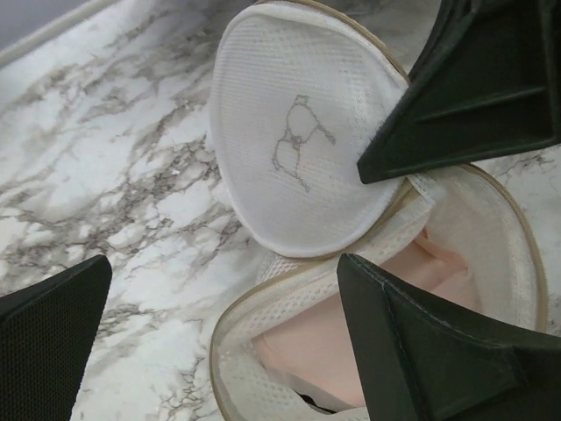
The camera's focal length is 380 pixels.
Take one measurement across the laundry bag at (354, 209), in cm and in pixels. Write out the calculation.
True size ≈ 17.1 cm
Edge pixels: (235, 210), (520, 209)
Size in pixels = √((520 - 235)² + (210 - 209)²) = 285 px
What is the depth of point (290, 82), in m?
0.214
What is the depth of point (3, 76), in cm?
51.4
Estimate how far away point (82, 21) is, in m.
0.538
